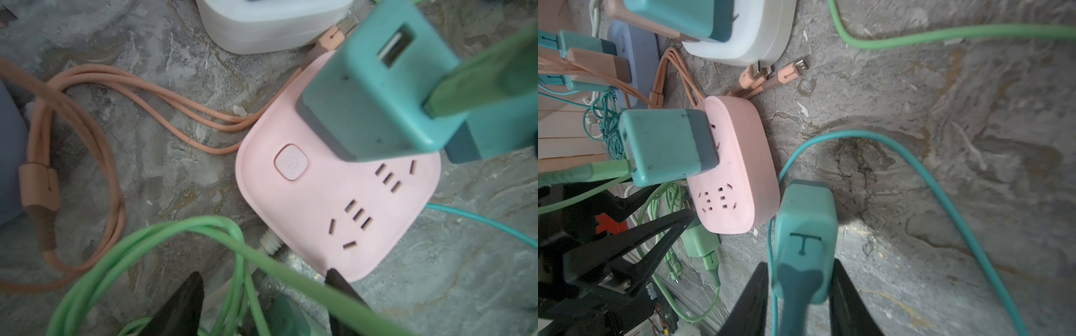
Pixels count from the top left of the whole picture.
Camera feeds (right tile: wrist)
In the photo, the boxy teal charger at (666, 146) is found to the left of the gripper.
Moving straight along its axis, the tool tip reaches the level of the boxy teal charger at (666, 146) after 44 millimeters.
